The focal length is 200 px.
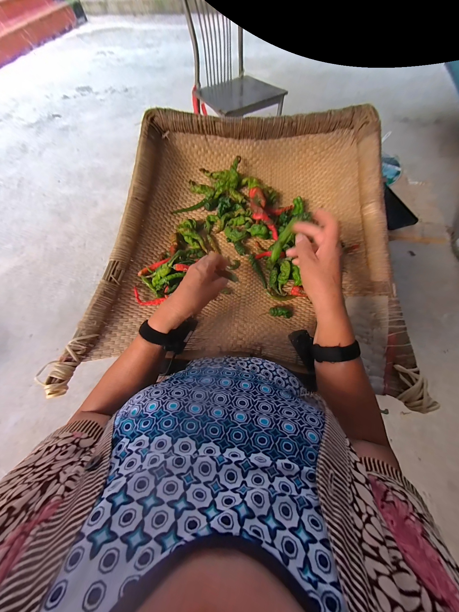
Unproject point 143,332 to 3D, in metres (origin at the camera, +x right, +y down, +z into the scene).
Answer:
(-0.131, 0.040, 0.304)

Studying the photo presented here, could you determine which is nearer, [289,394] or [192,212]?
[289,394]

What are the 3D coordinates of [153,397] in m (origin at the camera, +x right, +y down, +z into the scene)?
(-0.091, 0.109, 0.237)

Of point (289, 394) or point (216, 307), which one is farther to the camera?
point (216, 307)

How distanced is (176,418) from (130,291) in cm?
34.9

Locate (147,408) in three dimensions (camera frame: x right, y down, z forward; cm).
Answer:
(-9.2, 11.6, 22.4)

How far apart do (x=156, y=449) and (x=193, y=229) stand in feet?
1.543

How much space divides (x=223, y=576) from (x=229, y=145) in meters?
0.734

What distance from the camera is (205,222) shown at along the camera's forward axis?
1.797 ft

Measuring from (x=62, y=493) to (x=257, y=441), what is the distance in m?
0.168

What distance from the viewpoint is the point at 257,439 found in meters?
0.199

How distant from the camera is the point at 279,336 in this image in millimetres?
426

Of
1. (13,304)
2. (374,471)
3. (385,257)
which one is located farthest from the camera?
(13,304)

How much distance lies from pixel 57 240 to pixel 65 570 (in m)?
1.509

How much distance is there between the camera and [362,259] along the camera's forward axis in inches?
17.25

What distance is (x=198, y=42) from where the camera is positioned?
1.003 m

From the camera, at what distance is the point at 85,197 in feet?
4.345

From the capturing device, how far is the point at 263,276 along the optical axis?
0.504m

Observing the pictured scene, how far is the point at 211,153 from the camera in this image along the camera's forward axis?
1.852 feet

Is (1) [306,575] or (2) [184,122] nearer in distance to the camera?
(1) [306,575]

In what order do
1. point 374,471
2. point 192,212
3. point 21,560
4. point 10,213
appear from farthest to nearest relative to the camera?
point 10,213 > point 192,212 > point 374,471 > point 21,560

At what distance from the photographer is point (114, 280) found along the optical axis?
0.444 meters

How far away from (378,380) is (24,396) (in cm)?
121.4
